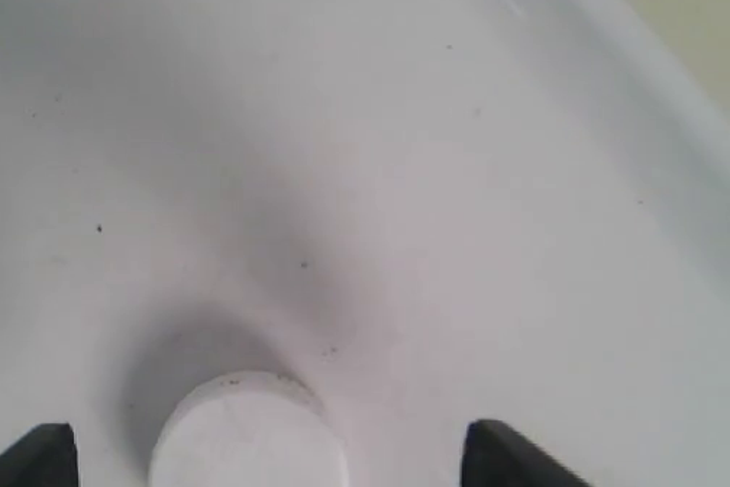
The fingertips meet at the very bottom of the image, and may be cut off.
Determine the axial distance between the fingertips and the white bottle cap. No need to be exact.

About 3 cm.

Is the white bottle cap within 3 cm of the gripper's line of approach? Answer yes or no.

Yes.

